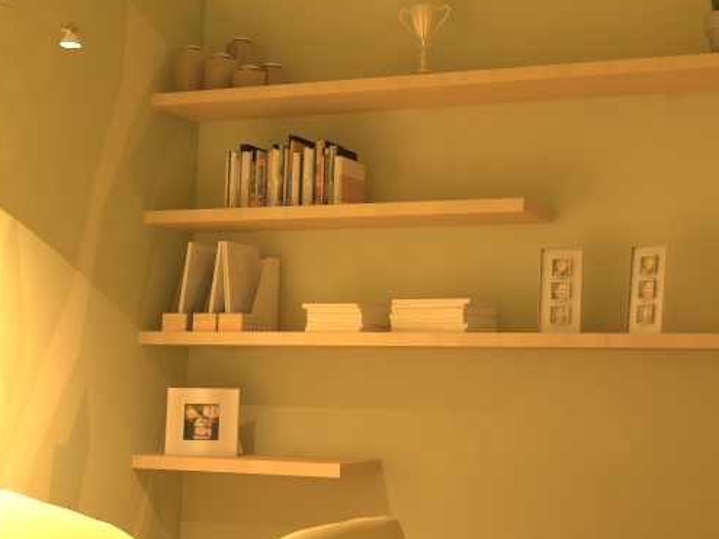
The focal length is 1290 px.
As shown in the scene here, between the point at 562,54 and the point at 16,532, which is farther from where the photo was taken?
the point at 562,54

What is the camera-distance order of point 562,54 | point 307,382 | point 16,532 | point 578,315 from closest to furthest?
point 16,532
point 578,315
point 562,54
point 307,382

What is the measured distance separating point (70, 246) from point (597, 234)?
163 centimetres

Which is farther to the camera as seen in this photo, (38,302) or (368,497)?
(368,497)

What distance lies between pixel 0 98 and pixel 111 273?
28.3 inches

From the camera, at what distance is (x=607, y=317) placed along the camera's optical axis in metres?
3.97

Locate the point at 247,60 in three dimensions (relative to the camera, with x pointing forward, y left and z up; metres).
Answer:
(4.48, 0.39, 0.73)

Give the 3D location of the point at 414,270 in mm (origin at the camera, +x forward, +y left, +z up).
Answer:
(4262, -184, -4)

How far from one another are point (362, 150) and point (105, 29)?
92cm

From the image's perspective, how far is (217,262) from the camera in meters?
4.28

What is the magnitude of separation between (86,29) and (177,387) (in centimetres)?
126

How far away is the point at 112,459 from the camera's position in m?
4.21

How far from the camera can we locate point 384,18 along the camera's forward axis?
4.39 m

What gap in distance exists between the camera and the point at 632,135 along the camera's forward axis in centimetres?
398

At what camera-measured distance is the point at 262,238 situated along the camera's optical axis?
4.52 metres

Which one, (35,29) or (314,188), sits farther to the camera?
(314,188)

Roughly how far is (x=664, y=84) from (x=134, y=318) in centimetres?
187

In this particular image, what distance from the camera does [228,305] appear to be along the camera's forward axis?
4251 millimetres

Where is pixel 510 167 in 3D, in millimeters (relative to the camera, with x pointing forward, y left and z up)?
(4146, -490, 330)

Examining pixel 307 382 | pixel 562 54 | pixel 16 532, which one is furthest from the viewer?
pixel 307 382

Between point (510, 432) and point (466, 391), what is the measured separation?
7.6 inches

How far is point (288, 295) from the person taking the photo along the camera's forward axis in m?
4.46

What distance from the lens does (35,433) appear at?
3880 mm
